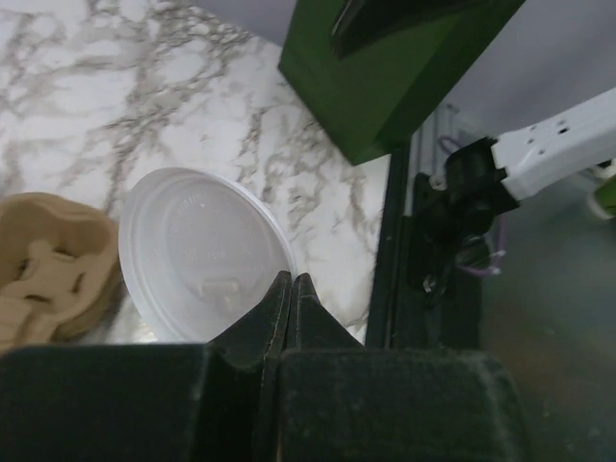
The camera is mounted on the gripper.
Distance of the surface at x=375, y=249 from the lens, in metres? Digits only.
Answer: 0.49
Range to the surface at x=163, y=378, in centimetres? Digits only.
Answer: 3
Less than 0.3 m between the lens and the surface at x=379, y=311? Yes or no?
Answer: No.
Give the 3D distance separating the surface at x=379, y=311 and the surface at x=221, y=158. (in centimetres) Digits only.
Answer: 27
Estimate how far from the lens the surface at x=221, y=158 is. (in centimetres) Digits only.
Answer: 47
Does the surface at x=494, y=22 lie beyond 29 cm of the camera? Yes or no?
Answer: Yes.
